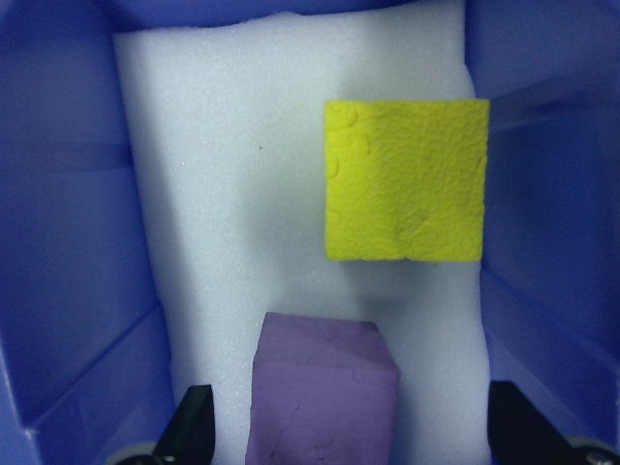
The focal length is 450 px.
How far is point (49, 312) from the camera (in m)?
0.16
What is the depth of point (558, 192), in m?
0.16
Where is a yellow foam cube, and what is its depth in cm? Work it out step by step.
Pixel: (407, 179)
Edge pixels: (325, 181), (483, 181)
Size in the image = 483 − 325 = 158 px
True size ≈ 5.8 cm
Depth = focal length × true size / size in the image = 450 × 5.8 / 158 = 16.5 cm
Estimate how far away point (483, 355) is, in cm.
24.0
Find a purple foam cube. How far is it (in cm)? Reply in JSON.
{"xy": [325, 393], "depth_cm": 18.5}
